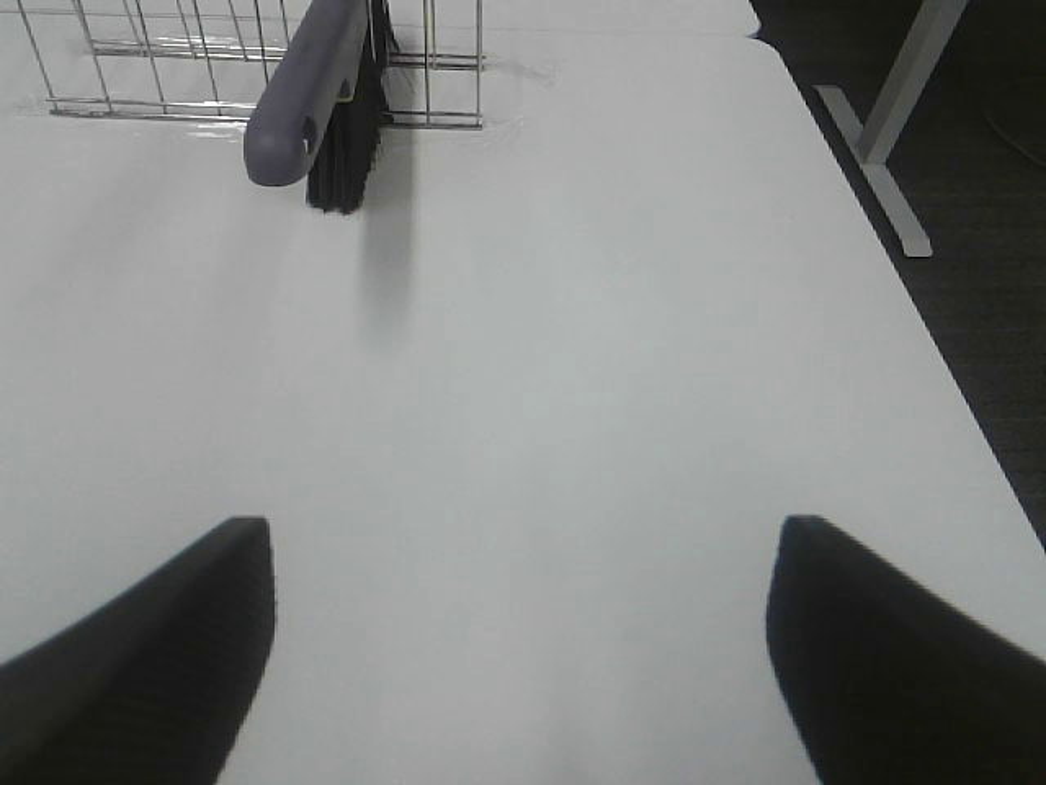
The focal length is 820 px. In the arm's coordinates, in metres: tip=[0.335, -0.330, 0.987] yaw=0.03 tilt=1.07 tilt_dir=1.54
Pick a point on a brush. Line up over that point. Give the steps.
Brush: pixel (319, 98)
Going straight down, the gripper lands: below the picture
Error right in the picture ≈ -0.077 m
Error up in the picture ≈ 0.286 m
Picture right, in the arm's axes = (cos(yaw), sin(yaw)) = (cos(0.03), sin(0.03)) = (1.000, 0.030)
Picture up, in the arm's axes = (-sin(yaw), cos(yaw)) = (-0.030, 1.000)
Move = error right * picture right + error up * picture up = -0.077 * (1.000, 0.030) + 0.286 * (-0.030, 1.000) = (-0.086, 0.284) m
New position = tip + move = (0.335, -0.330) + (-0.086, 0.284) = (0.249, -0.046) m
Length of the move = sqrt((-0.086)^2 + 0.284^2) = 0.297 m
Lined up before moving (within 0.02 m)? 0.297 >= 0.02, so no
